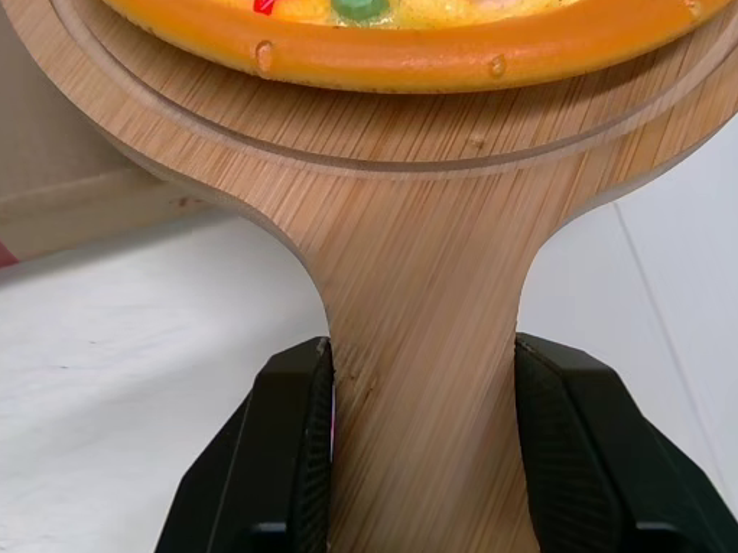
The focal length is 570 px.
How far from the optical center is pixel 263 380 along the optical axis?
7.7cm

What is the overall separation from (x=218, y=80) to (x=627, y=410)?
0.09m

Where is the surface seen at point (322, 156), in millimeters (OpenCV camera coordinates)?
(-9, -22, 105)

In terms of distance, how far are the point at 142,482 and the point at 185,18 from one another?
4.95 inches

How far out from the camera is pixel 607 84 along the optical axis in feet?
0.35

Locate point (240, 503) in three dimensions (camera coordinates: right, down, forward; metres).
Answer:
(-0.014, 0.025, 0.061)

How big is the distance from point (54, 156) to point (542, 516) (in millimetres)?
155

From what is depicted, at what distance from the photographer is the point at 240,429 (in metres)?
0.07

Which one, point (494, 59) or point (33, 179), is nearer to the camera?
point (494, 59)

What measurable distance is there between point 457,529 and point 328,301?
0.138 ft

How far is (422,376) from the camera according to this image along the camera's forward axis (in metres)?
0.09

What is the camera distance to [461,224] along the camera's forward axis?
0.10 metres

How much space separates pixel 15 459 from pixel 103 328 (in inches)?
1.60

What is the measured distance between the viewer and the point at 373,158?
0.10 metres

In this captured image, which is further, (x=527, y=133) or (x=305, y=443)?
(x=527, y=133)

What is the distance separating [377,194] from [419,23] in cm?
3.1

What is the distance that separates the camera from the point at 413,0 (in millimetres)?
103

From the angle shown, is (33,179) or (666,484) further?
(33,179)

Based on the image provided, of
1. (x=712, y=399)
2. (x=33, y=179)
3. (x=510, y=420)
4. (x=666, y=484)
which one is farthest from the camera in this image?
(x=712, y=399)

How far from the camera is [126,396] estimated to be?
163 mm

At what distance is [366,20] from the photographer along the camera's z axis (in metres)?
0.10

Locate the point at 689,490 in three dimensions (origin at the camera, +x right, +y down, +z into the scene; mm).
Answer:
(35, 23, 60)

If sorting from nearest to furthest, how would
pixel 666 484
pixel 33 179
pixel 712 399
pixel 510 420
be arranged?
pixel 666 484, pixel 510 420, pixel 33 179, pixel 712 399
